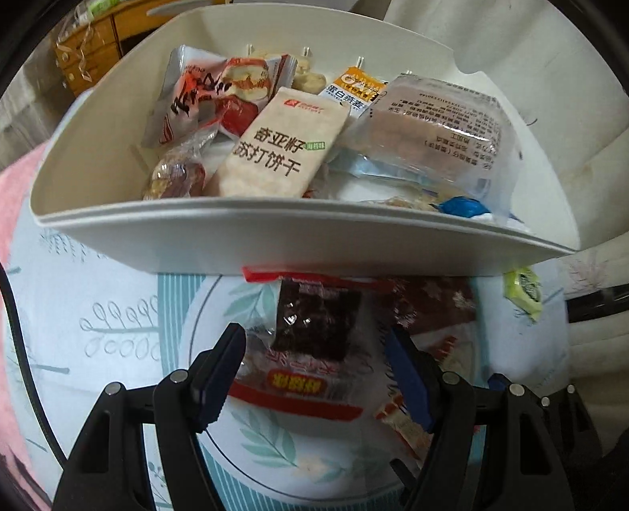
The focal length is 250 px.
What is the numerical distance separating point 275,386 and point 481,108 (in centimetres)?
19.5

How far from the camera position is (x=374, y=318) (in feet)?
0.416

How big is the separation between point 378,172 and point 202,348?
153mm

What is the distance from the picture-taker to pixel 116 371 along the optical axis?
0.101 meters

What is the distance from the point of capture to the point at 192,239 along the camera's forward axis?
72 millimetres

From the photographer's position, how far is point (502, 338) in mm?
154

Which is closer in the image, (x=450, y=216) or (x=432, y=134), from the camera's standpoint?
(x=450, y=216)

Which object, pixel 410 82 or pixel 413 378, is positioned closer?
pixel 413 378

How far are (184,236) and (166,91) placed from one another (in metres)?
0.144

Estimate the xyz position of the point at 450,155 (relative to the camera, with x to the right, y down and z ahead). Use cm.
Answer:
(7.0, -5.2, 10.6)

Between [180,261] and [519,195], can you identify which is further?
[519,195]

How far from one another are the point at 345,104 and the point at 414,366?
0.483ft

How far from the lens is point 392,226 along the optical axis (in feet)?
0.219

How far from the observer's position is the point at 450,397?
0.061m

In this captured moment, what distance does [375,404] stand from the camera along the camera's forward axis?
0.403 feet

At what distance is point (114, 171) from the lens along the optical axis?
10.7 centimetres

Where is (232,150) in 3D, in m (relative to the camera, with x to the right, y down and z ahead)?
(-0.048, -0.063, 0.132)

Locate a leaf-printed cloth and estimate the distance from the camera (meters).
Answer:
(113, 326), 0.110 meters
